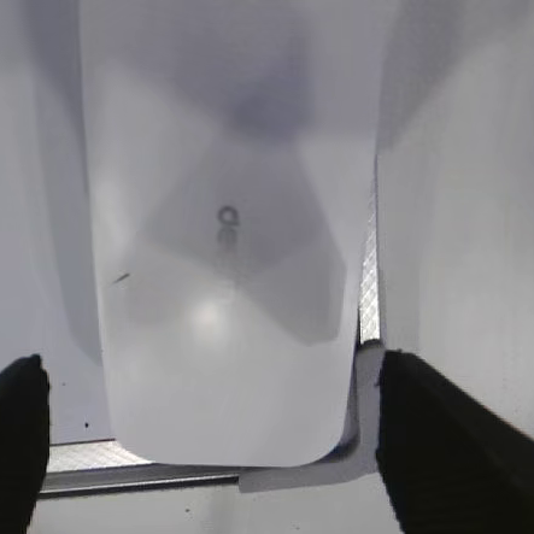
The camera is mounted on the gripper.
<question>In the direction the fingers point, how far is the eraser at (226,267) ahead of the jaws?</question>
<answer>Still 2.2 cm.</answer>
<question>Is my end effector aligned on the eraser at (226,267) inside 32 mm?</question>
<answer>yes</answer>
